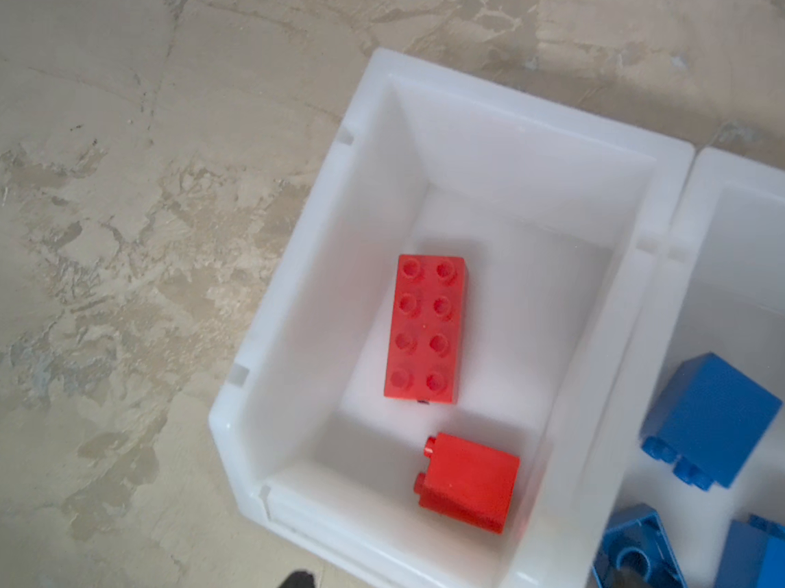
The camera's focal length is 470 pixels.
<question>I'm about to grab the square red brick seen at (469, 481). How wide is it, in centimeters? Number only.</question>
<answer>3.8</answer>
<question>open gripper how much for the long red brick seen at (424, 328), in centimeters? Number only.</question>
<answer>3.3</answer>
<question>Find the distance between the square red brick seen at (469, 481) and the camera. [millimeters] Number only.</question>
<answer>201</answer>
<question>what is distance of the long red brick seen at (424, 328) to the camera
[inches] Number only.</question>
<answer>8.4</answer>
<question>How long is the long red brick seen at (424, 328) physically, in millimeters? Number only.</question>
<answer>63</answer>
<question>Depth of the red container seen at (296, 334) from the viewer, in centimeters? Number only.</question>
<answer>17.2</answer>
